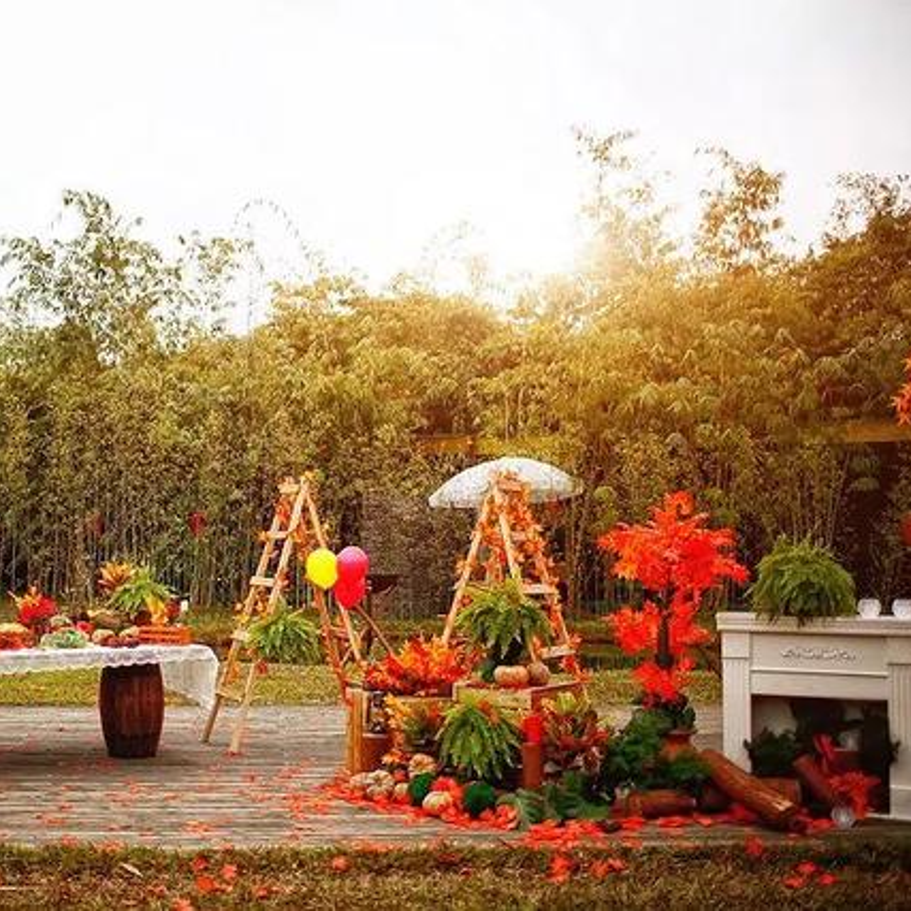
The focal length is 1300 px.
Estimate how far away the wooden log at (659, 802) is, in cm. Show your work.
Edges: (612, 808), (697, 802)
Real size: about 38.0 cm
Size in the image = sqrt((697 - 612)^2 + (808 - 802)^2) = 85 px
Depth = focal length * real size / size in the image = 1300 * 38.0 / 85 = 581.2 cm
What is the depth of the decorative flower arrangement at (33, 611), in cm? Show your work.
Edges: (14, 598), (52, 620)
Real size: about 26.3 cm
Size in the image = sqrt((52 - 14)^2 + (620 - 598)^2) = 44 px
Depth = focal length * real size / size in the image = 1300 * 26.3 / 44 = 777.0 cm
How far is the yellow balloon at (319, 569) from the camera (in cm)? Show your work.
Edges: (321, 547), (321, 590)
Real size: about 23.9 cm
Size in the image = 590 - 547 = 43 px
Depth = focal length * real size / size in the image = 1300 * 23.9 / 43 = 722.6 cm
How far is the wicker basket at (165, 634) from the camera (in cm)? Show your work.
Edges: (138, 634), (191, 634)
Real size: about 31.3 cm
Size in the image = 191 - 138 = 53 px
Depth = focal length * real size / size in the image = 1300 * 31.3 / 53 = 767.7 cm
